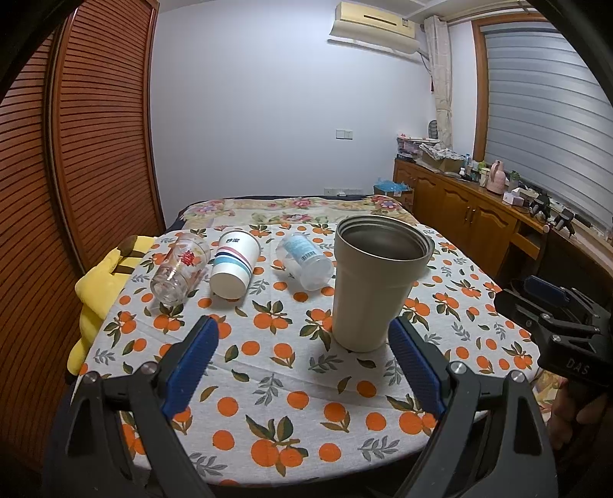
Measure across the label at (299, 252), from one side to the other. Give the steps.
Actual size ≈ 3.8 cm
Opposite edges: (293, 259), (311, 241)
Apparent size = √((311 − 293)² + (259 − 241)²) = 25 px
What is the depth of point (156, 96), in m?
1.515
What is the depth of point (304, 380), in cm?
21.4
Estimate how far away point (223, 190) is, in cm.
216.4
